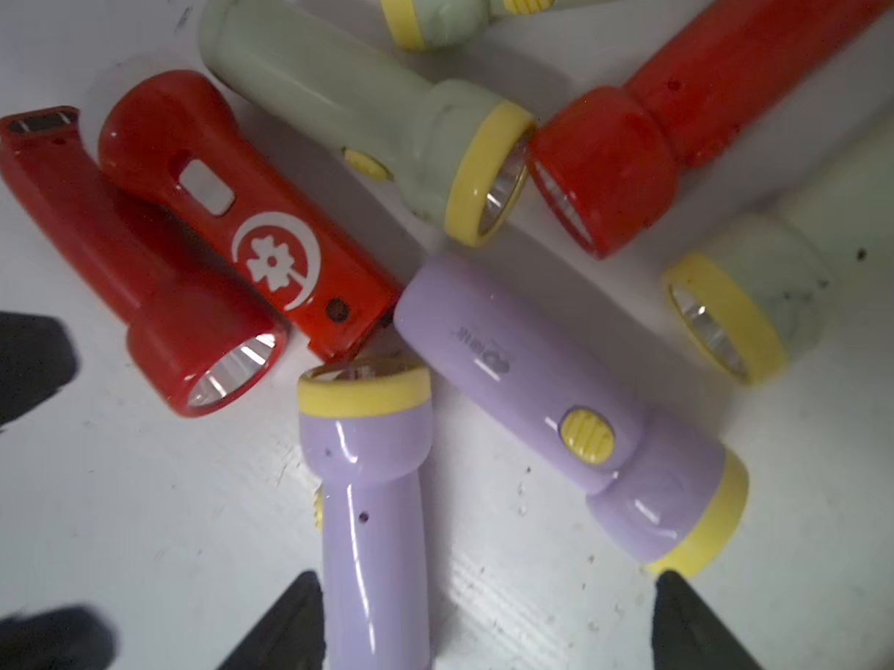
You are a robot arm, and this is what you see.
Is the gripper to the right or left of the red flashlight at pixel (613, 153) in the image?
Answer:
left
State whether the gripper appears to the left or right of the lilac flashlight at pixel (662, 481) in the photo.
Answer:
left
Quick one: in the image, is the lilac flashlight at pixel (662, 481) down or up from the red flashlight at pixel (613, 153)?
Answer:
down
